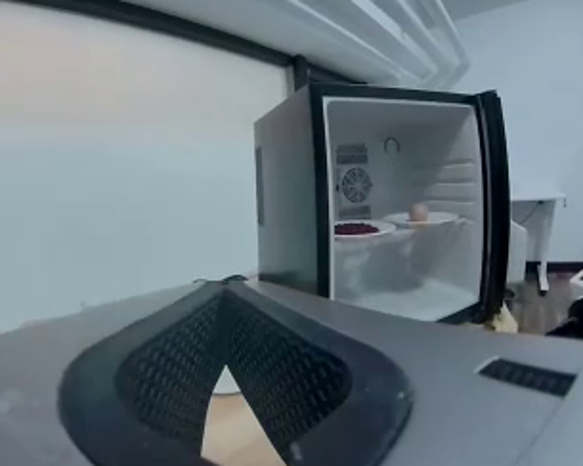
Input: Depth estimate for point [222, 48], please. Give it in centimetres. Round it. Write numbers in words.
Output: One hundred fifteen centimetres.
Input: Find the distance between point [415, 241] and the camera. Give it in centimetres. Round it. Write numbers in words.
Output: Seventy-eight centimetres.
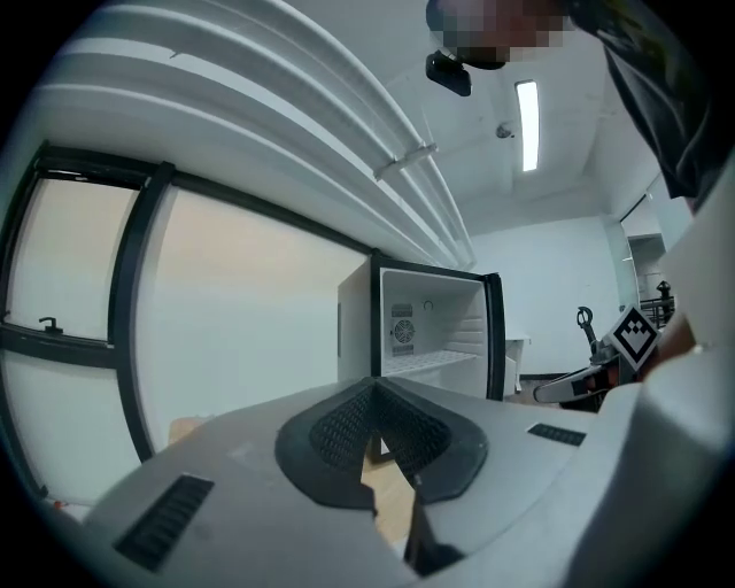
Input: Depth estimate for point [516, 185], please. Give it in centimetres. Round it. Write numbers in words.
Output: Two hundred four centimetres.
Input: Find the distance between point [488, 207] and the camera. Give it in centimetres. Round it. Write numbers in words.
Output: Two hundred fifty-five centimetres.
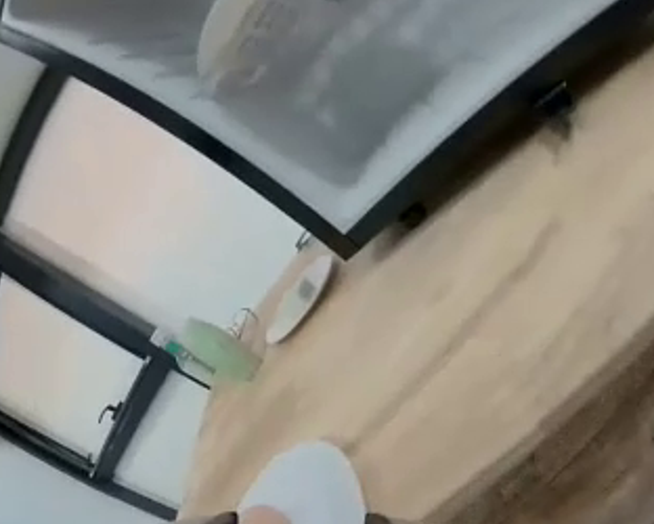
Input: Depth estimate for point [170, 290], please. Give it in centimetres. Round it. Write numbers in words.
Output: One hundred six centimetres.
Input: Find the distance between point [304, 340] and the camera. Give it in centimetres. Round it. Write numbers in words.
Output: Thirty-five centimetres.
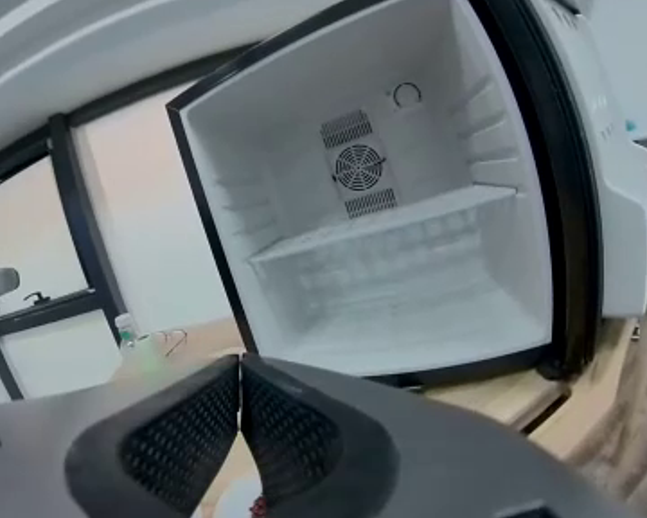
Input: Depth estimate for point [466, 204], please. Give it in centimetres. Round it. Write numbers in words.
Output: Thirty-three centimetres.
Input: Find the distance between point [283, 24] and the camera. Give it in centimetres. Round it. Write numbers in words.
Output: Ninety-two centimetres.
